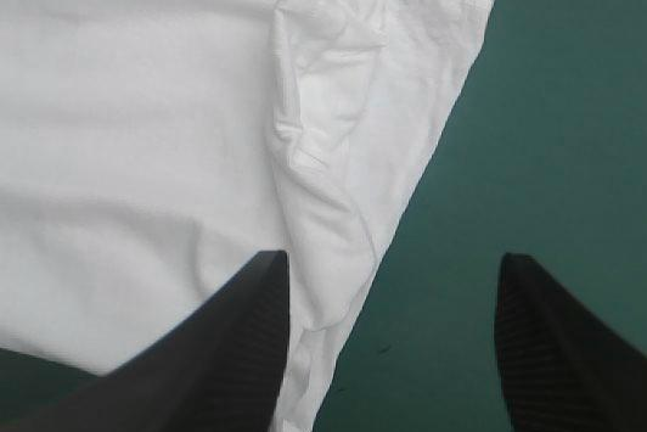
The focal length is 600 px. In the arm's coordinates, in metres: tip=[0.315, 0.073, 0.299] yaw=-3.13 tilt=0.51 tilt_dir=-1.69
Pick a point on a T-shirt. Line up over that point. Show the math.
T-shirt: at (236, 62)
Spot straight below the gripper: (361, 251)
Error right in the picture ≈ -0.072 m
Error up in the picture ≈ 0.102 m
Picture right, in the arm's axes = (cos(yaw), sin(yaw)) = (cos(-3.13), sin(-3.13)) = (-1.000, -0.012)
Picture up, in the arm's axes = (-sin(yaw), cos(yaw)) = (0.012, -1.000)
Move = error right × picture right + error up × picture up = -0.072 × (-1.000, -0.012) + 0.102 × (0.012, -1.000) = (0.073, -0.101) m
Target = tip + move = (0.315, 0.073) + (0.073, -0.101) = (0.388, -0.028) m
Distance to move = √(0.073² + (-0.101)²) = 0.125 m
Already lined up (within 0.02 m)? 0.125 ≥ 0.02, so no
